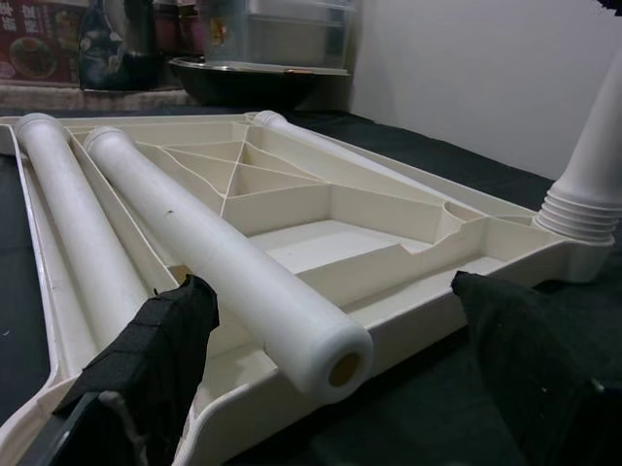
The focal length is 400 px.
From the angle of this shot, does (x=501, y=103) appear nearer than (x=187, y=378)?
No

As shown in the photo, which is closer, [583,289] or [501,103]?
[583,289]

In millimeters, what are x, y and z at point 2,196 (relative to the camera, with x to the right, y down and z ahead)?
(-273, -32, 345)

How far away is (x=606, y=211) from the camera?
283 millimetres

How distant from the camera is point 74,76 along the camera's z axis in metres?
1.00

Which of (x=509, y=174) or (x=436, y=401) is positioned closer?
(x=436, y=401)

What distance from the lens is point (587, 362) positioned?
0.206 ft

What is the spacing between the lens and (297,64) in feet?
2.95

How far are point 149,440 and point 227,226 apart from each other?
13.6 centimetres

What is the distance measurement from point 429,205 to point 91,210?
0.26m

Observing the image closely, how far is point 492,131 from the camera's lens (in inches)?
27.09

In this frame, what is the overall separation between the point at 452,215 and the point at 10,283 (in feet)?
1.00

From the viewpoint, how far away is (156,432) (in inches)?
2.66

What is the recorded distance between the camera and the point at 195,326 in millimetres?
90

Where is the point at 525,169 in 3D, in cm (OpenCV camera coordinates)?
(34.8, -10.5, 64.6)

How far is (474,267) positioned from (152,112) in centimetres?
68.4

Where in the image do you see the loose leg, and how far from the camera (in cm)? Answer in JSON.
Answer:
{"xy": [205, 252], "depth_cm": 17.7}

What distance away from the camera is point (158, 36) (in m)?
1.10
